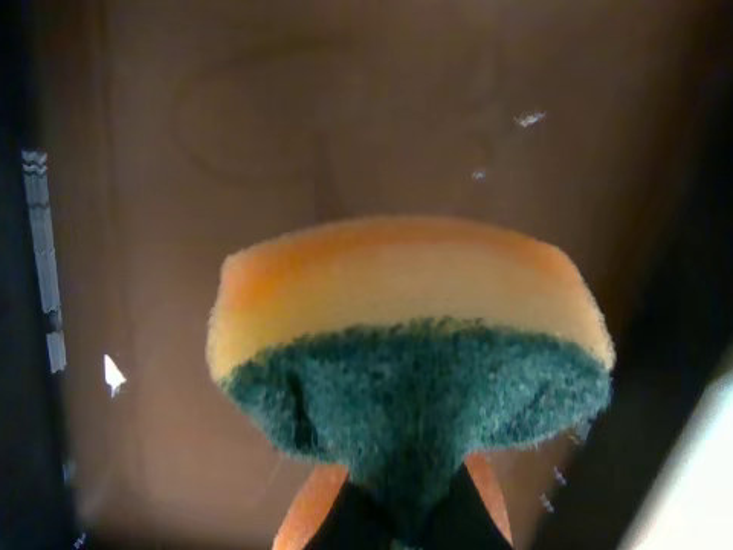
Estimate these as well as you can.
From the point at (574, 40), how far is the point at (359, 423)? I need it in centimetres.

About 10.8 cm.

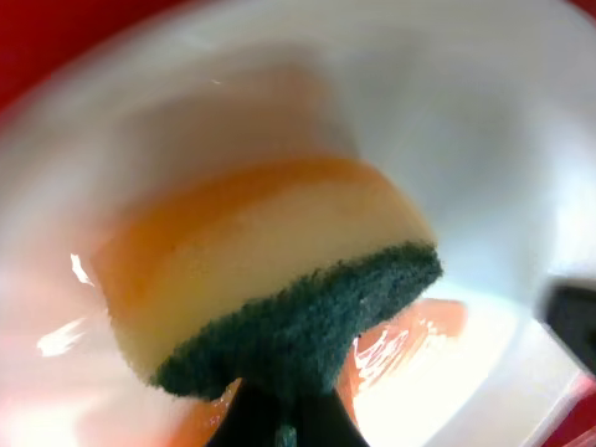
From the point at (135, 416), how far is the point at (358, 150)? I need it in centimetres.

About 8.2 cm.

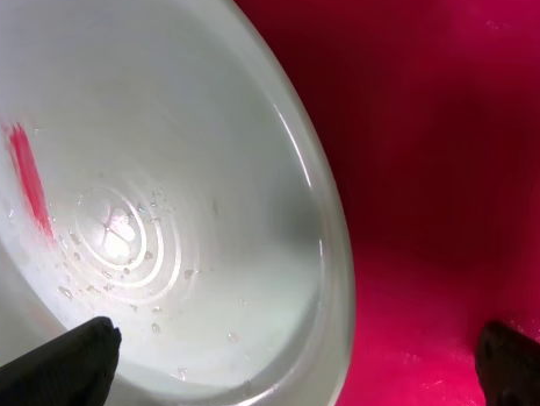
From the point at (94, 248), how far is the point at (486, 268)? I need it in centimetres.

About 13.4 cm.

